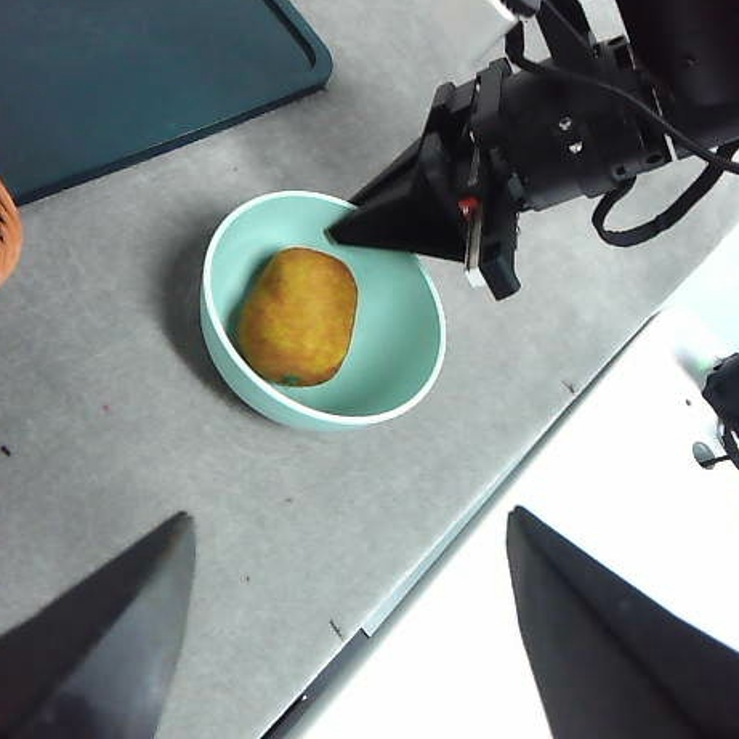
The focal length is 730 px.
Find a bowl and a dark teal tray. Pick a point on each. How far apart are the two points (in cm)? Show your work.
Bowl: at (406, 355), depth ≈ 36.5 cm
Dark teal tray: at (85, 50), depth ≈ 39.5 cm
Difference across the image ≈ 23.7 cm
Depth difference = 39.5 - 36.5 = 3.0 cm
Total distance = √(difference across the image² + depth difference²) = √(23.7² + 3.0²) = 23.9 cm
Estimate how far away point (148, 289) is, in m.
0.355
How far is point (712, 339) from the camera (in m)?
0.537
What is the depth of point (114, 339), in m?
0.336
